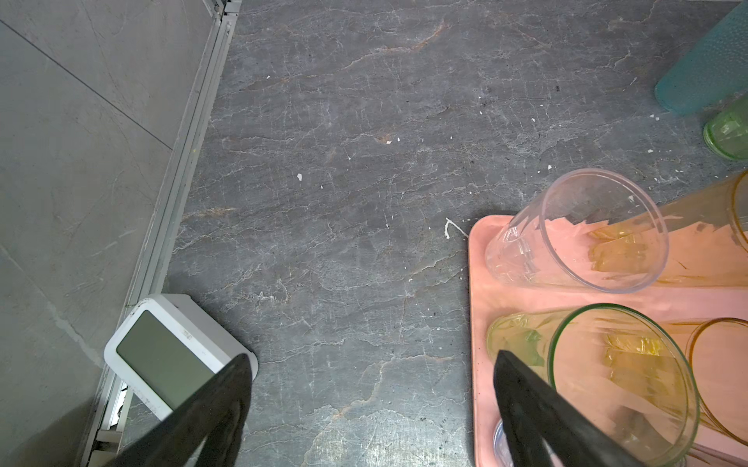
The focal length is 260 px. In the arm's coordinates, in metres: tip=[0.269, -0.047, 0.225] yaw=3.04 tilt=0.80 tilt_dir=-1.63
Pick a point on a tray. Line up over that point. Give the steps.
Tray: at (666, 304)
Going straight down, the gripper lands at: (378, 335)
Gap right in the picture ≈ 0.324 m
Gap up in the picture ≈ 0.028 m
Picture right, in the arm's axes = (cos(yaw), sin(yaw)) = (cos(3.04), sin(3.04)) = (-0.995, 0.101)
Picture up, in the arm's axes = (-sin(yaw), cos(yaw)) = (-0.101, -0.995)
Move = gap right × picture right + gap up × picture up = 0.324 × (-0.995, 0.101) + 0.028 × (-0.101, -0.995) = (-0.325, 0.005) m
New position = tip + move = (0.269, -0.047) + (-0.325, 0.005) = (-0.056, -0.042) m
Distance to move = √((-0.325)² + 0.005²) = 0.325 m
Lined up before moving (within 0.02 m)? 0.325 ≥ 0.02, so no
